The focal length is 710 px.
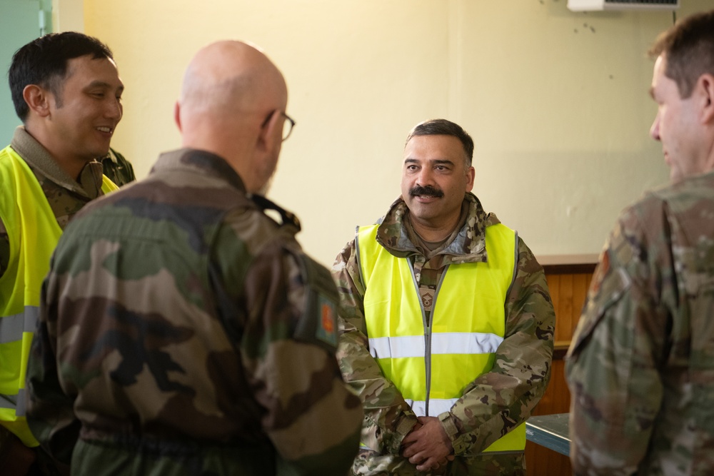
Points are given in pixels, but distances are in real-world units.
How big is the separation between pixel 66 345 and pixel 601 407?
0.90 metres

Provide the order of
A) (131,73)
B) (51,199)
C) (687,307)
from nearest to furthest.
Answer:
1. (687,307)
2. (51,199)
3. (131,73)

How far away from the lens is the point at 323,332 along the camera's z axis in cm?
116

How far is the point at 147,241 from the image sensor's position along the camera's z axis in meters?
1.16

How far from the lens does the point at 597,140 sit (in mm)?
4043

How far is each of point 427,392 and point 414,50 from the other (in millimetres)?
2059

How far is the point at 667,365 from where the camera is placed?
3.71 ft

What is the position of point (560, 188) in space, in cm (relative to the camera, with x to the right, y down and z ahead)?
(114, -28, 400)

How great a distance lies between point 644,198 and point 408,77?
2610 mm

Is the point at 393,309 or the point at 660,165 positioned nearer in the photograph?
the point at 393,309

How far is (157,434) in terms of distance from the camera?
3.92 feet

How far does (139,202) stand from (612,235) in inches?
31.0

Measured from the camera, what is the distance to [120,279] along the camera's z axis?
1169mm

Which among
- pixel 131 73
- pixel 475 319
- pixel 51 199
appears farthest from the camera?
pixel 131 73

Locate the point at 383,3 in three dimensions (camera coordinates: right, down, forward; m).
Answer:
(0.13, -1.17, 3.54)

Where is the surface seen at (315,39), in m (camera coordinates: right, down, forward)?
(-0.20, -0.96, 3.43)

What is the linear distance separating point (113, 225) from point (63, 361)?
0.84 ft

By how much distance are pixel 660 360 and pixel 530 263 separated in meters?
1.13

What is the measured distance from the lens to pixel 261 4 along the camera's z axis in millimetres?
3309

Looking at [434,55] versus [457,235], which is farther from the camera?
[434,55]

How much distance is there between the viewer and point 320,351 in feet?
3.81

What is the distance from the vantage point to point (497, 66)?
3.81 meters

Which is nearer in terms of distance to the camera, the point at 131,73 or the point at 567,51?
the point at 131,73
